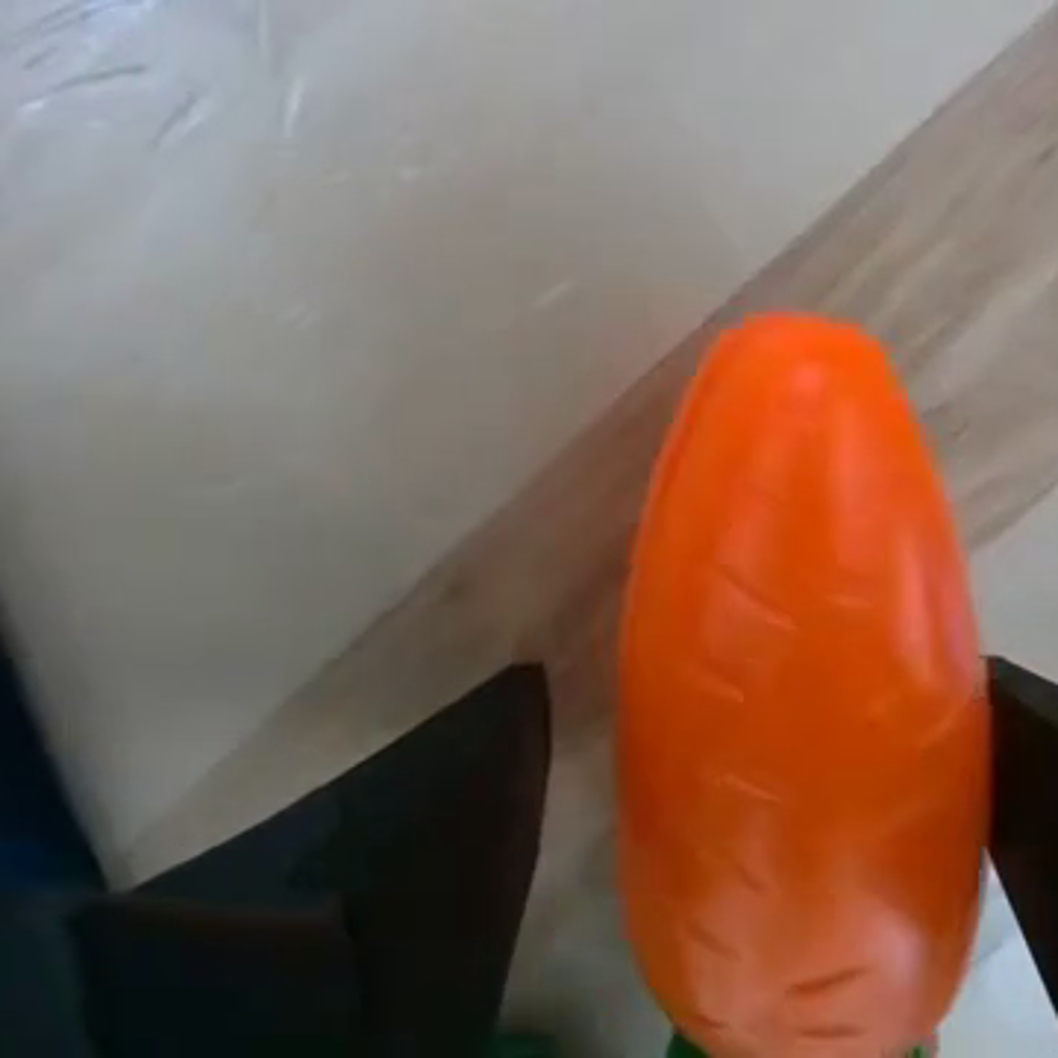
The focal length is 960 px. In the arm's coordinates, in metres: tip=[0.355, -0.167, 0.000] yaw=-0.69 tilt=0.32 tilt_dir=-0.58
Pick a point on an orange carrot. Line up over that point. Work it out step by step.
Orange carrot: at (797, 677)
Spot straight below the gripper: (746, 705)
Error right in the image ≈ -0.006 m, ignoring height (the point only appears right of the landing spot because of the viewpoint)
Error up in the image ≈ 0.017 m
Image right, in the arm's axes = (cos(yaw), sin(yaw)) = (cos(-0.69), sin(-0.69)) = (0.771, -0.637)
Image up, in the arm's axes = (-sin(yaw), cos(yaw)) = (0.637, 0.771)
Move = error right × image right + error up × image up = -0.006 × (0.771, -0.637) + 0.017 × (0.637, 0.771) = (0.006, 0.017) m
Target = tip + move = (0.355, -0.167) + (0.006, 0.017) = (0.361, -0.150) m
Length of the move = √(0.006² + 0.017²) = 0.018 m
Lined up before moving (within 0.02 m)? 0.018 < 0.02, so yes
